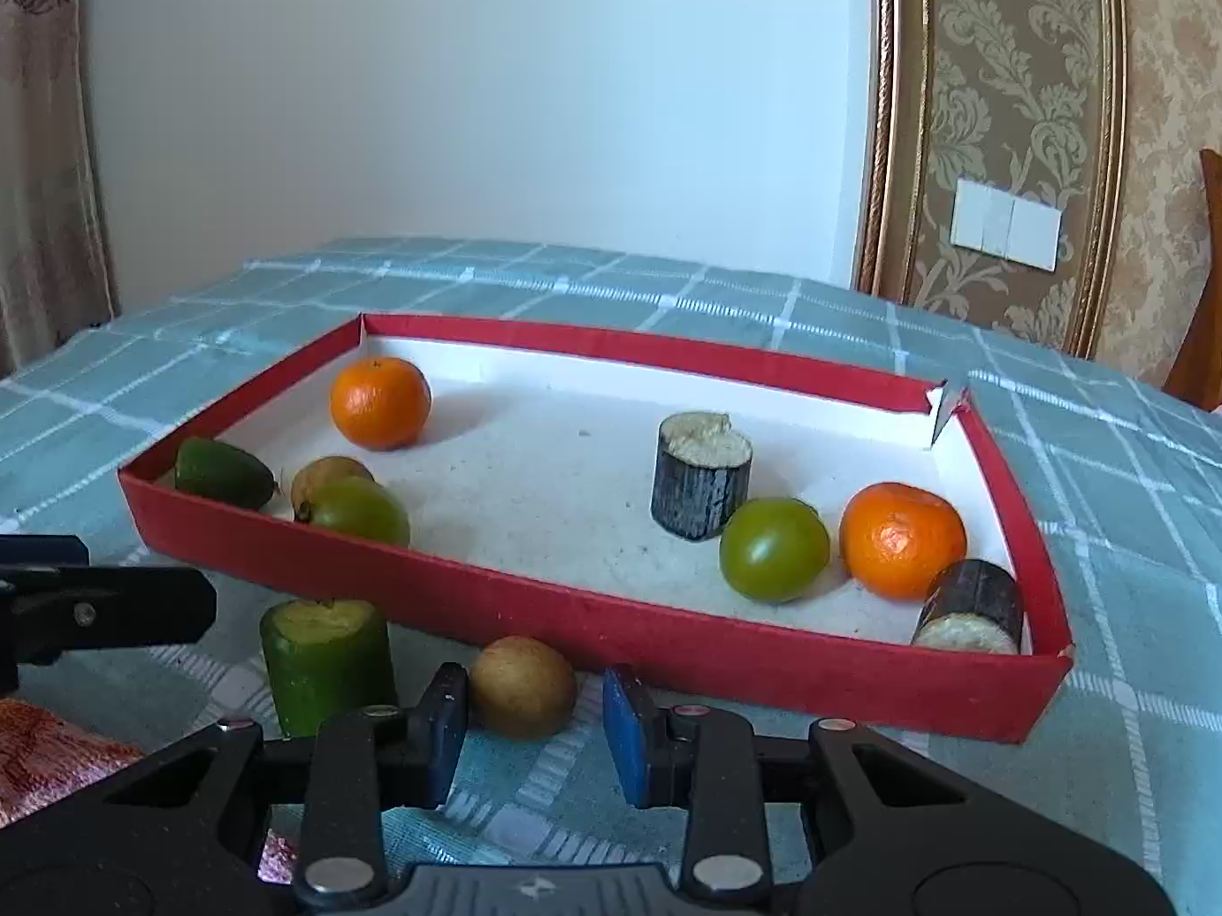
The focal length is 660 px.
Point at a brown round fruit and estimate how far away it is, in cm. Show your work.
Pixel: (524, 687)
Edges: (524, 637), (524, 740)
Size in pixels = 740 - 637 = 103 px
Real size ≈ 2.5 cm
Distance = focal length × real size / size in pixels = 660 × 2.5 / 103 = 16.0 cm
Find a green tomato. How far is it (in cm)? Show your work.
Pixel: (774, 550)
Edges: (775, 497), (775, 603)
Size in pixels = 603 - 497 = 106 px
Real size ≈ 3.2 cm
Distance = focal length × real size / size in pixels = 660 × 3.2 / 106 = 19.9 cm
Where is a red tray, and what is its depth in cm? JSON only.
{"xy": [719, 645], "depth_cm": 15.4}
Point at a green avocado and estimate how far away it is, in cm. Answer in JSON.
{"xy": [224, 475], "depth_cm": 22.5}
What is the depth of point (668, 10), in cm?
65.4
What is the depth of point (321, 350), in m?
0.321
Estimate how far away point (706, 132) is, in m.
0.741
